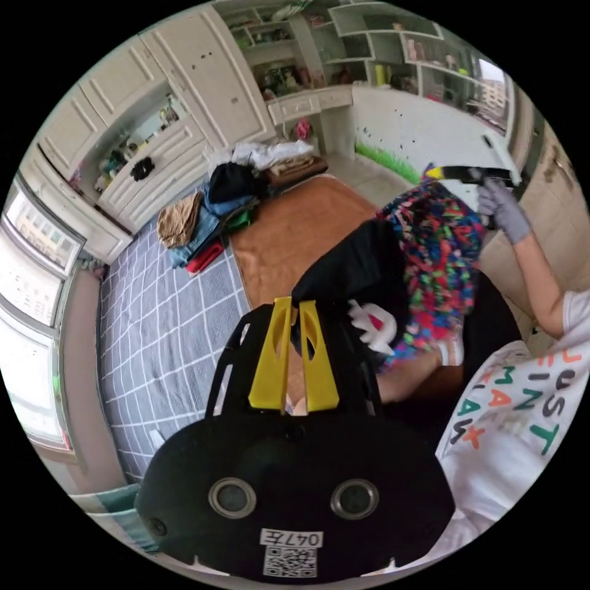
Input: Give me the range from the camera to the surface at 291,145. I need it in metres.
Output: 1.096
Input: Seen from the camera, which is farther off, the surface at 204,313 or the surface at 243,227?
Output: surface at 243,227
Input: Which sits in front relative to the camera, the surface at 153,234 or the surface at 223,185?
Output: surface at 223,185
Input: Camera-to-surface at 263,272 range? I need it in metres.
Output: 1.044
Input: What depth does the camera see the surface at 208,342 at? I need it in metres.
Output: 0.968
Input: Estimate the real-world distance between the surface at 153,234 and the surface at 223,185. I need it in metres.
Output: 1.382
